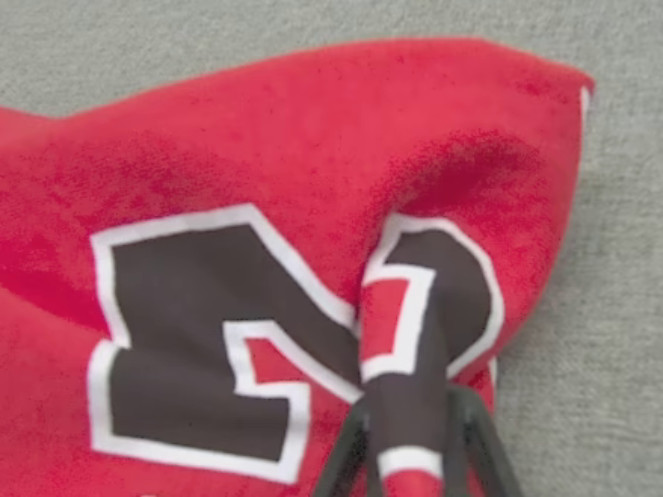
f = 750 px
**Work out how far the surface at (594, 407) is from the surface at (573, 17). I need it in cm. Number only.**
10.7

**Work out how far the surface at (67, 334) is from the surface at (434, 336). I need it in cm. Number only.**
5.7

**Work out how far the surface at (298, 46) is from the surface at (358, 82). I need it in cm. Number only.**
9.7

**What is the depth value of the surface at (594, 407) (cm)? Number only.**
10.2

**Check: the surface at (298, 46) nearer than 8.9 centimeters to camera? Return a boolean.**
False

**Is the surface at (621, 452) at less than 5.5 centimeters from the camera? Return a boolean.**
False

**Are the camera and the surface at (434, 336) more than 4 centimeters apart? Return a boolean.**
True

**camera to the surface at (358, 82) distance pls
I need it in cm. Number only.**
11.0

